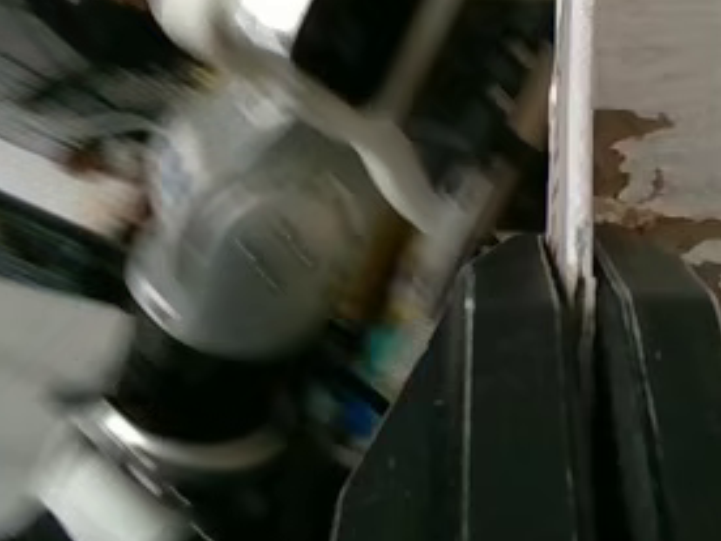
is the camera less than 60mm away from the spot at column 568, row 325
No
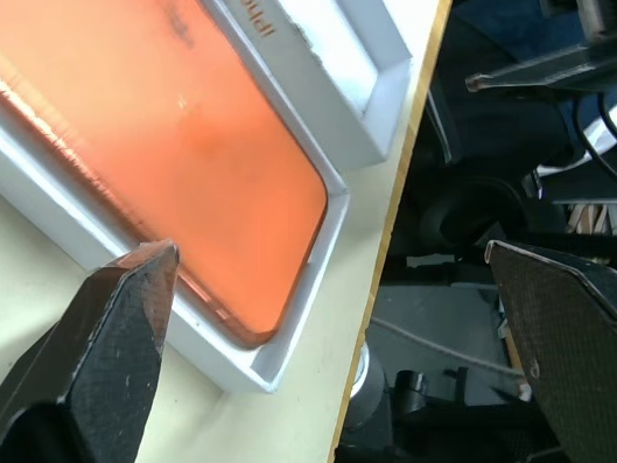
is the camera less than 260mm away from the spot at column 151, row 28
Yes
